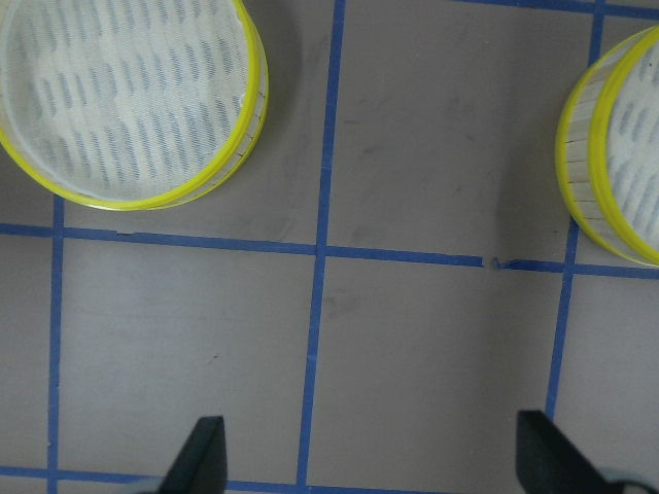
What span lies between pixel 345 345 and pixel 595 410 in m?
0.257

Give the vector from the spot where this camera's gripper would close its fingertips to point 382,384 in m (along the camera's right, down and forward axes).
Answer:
(0.037, 0.076, 0.304)

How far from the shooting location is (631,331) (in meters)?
0.464

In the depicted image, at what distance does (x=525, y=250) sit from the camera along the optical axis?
45.4cm

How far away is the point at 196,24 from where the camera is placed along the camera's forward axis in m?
0.397

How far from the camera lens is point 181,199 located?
0.393 meters

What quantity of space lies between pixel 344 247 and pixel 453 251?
10.3 cm

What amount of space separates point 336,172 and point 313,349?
0.170 m

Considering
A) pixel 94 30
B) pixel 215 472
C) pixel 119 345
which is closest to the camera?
pixel 215 472

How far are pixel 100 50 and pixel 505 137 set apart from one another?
362 millimetres

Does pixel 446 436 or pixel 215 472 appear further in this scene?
pixel 446 436

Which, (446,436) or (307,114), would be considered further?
(446,436)

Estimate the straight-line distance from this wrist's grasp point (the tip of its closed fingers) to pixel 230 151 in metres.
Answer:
0.271

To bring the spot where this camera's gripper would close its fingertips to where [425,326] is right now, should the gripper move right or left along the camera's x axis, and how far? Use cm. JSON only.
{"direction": "right", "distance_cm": 7.8}

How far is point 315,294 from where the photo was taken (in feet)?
1.490

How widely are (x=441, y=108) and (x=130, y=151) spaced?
0.277 metres

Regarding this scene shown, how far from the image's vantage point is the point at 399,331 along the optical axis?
1.507ft

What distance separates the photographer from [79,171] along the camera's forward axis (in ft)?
1.330

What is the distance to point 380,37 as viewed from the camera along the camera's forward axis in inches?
16.97

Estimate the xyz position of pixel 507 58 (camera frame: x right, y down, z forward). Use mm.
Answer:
(160, -172, 435)

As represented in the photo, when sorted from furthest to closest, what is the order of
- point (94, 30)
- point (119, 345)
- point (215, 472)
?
1. point (119, 345)
2. point (94, 30)
3. point (215, 472)

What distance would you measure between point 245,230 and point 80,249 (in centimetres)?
15.4

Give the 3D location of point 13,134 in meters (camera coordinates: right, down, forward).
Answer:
(-0.255, -0.090, 0.382)

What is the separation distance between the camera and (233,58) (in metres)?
0.396

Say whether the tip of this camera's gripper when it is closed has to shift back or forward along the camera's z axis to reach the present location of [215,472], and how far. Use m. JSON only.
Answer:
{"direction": "back", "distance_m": 0.026}

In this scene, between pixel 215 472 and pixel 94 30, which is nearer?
pixel 215 472

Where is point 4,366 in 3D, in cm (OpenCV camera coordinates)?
(-31.3, 11.5, 45.5)
